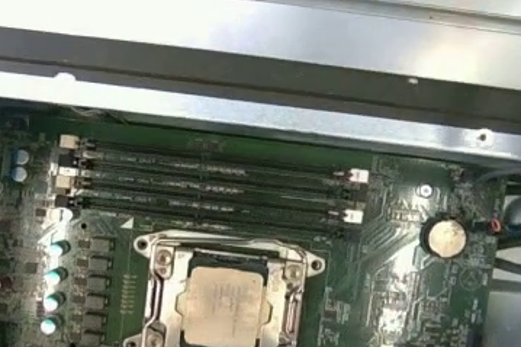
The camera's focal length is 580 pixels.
measured depth of the coin battery - 12.0 inches
